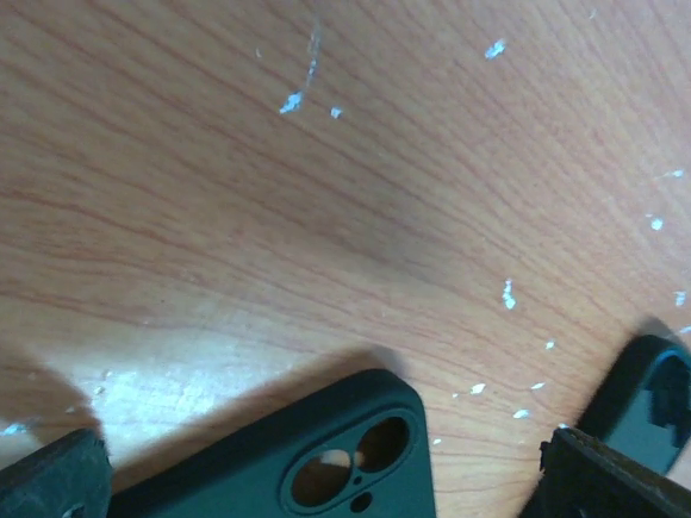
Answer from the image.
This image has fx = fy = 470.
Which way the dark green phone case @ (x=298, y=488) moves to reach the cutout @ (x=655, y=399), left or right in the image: right.
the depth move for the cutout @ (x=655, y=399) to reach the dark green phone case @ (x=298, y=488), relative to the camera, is closer
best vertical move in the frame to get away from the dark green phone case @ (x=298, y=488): up
